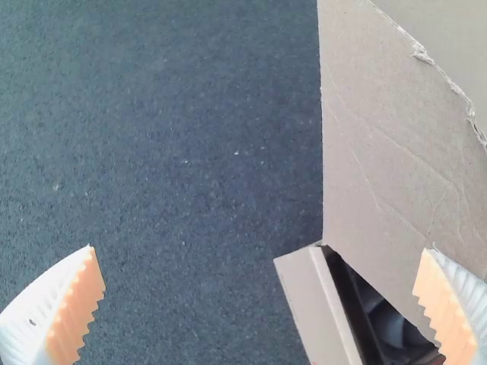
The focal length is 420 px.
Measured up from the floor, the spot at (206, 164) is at 0.0 centimetres.
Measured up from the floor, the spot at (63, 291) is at 16.1 centimetres.
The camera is 27.2 centimetres above the floor.
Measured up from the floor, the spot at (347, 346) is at 9.1 centimetres.
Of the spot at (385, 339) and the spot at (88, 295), the spot at (88, 295) is higher.
